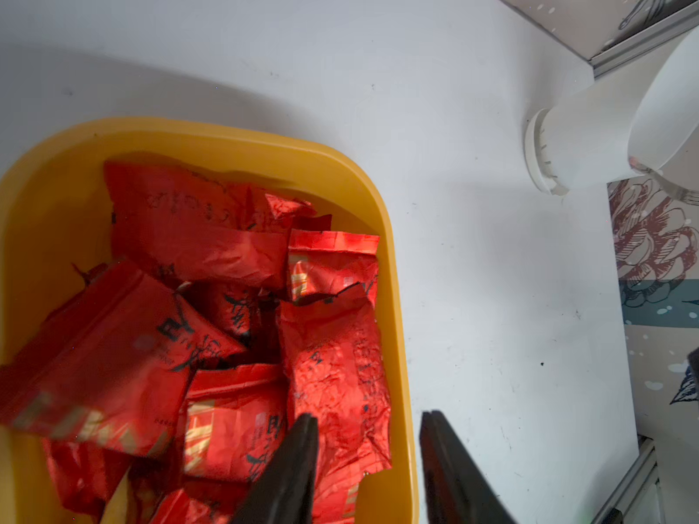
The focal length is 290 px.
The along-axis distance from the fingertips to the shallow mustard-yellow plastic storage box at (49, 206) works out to 0.041 m.
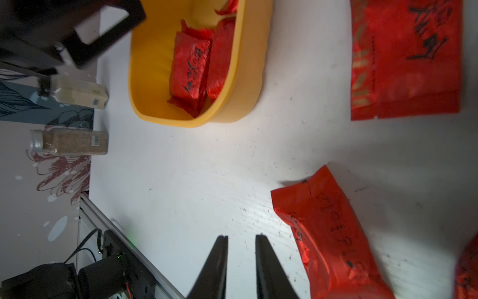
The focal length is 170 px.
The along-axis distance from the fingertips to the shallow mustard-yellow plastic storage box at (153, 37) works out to 0.177 m.
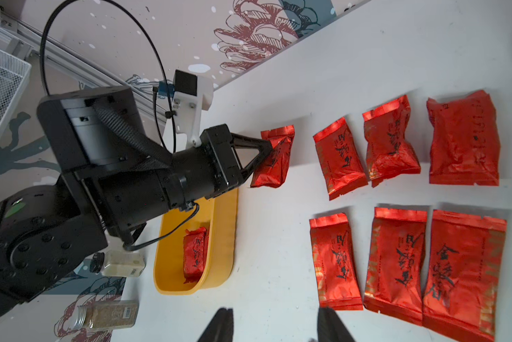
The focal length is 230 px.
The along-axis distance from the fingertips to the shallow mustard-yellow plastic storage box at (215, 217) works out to 0.254 m.
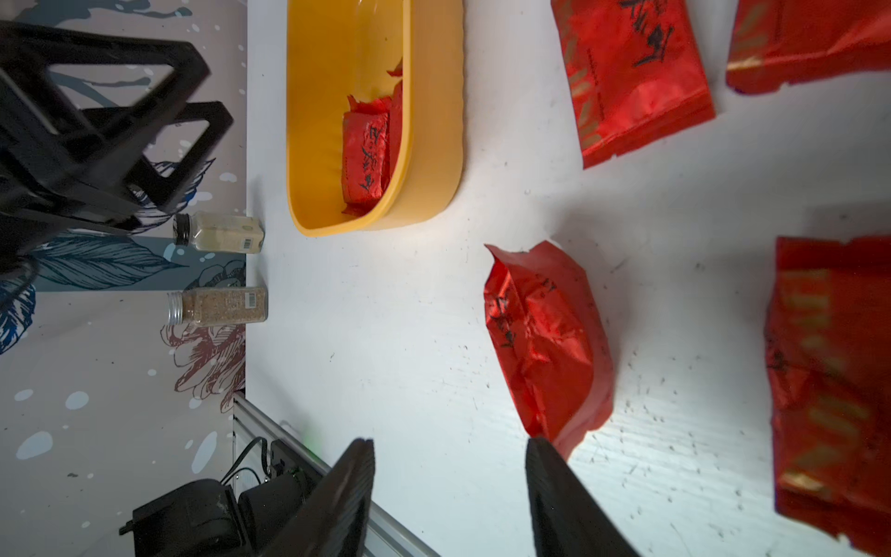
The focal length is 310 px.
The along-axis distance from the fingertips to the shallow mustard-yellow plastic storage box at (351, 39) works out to 0.294 m.
